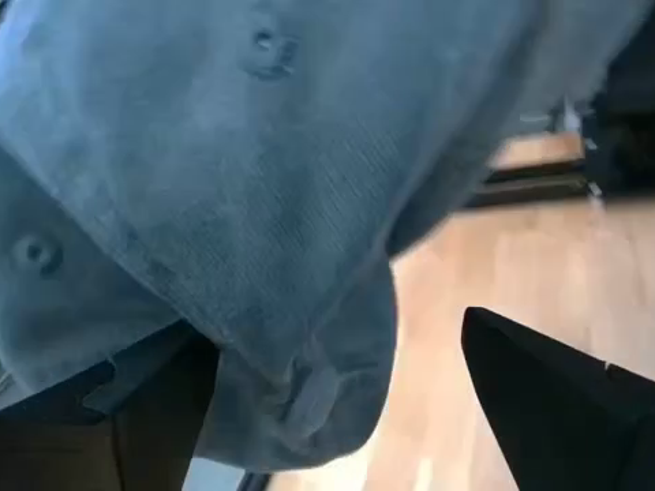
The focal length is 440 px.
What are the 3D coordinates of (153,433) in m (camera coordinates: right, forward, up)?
(-0.027, 0.068, -0.030)

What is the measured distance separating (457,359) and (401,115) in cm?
44.7

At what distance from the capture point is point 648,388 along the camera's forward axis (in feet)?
0.224

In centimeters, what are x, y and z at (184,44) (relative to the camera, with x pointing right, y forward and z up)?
(-2.7, 8.3, 3.8)

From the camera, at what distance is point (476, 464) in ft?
1.295

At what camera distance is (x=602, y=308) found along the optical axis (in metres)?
0.467

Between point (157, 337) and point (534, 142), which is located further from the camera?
point (534, 142)

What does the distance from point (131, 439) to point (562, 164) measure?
0.704 meters

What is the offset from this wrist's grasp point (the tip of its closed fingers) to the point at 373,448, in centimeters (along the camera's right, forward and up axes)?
(4.1, 33.1, -18.2)

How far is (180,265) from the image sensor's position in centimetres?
8.1

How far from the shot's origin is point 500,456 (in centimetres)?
39.3

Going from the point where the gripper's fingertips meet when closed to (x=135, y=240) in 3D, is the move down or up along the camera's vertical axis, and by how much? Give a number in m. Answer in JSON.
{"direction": "up", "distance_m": 0.021}

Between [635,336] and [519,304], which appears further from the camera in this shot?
[519,304]

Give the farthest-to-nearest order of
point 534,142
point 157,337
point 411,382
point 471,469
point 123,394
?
point 534,142 > point 411,382 > point 471,469 > point 157,337 > point 123,394

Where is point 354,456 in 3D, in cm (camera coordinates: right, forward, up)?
(2.6, 44.1, -21.1)

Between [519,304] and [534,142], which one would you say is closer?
[519,304]

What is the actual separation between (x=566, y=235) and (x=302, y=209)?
567 millimetres

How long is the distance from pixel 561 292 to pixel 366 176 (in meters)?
0.493

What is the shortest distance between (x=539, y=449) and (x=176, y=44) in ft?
0.327

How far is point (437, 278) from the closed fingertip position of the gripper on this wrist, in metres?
0.499

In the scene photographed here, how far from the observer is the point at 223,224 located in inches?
3.23

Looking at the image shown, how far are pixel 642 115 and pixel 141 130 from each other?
0.583 meters

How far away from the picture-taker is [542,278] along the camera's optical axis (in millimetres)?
525

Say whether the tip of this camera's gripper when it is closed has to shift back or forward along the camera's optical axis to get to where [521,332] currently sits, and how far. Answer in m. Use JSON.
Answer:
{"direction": "back", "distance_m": 0.019}

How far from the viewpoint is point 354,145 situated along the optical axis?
0.082 m

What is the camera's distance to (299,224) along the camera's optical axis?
8.3cm

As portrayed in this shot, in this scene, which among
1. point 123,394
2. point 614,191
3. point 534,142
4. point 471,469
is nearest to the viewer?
point 123,394
